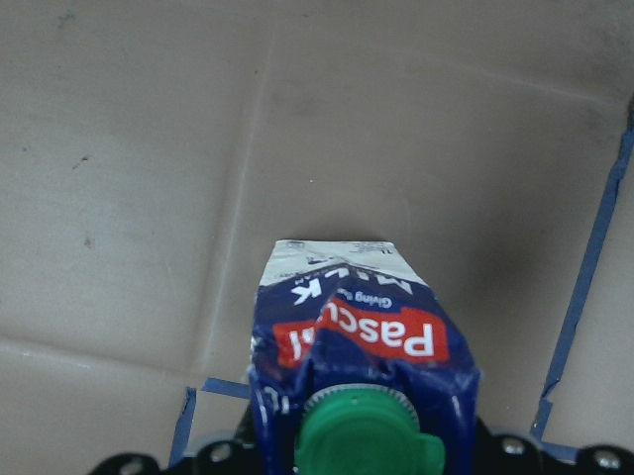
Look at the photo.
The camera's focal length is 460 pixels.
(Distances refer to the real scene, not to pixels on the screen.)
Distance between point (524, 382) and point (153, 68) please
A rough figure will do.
about 314 millimeters
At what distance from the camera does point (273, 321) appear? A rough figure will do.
about 139 millimeters
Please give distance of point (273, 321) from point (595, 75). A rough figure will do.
about 266 millimeters
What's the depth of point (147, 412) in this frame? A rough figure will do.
about 305 millimeters
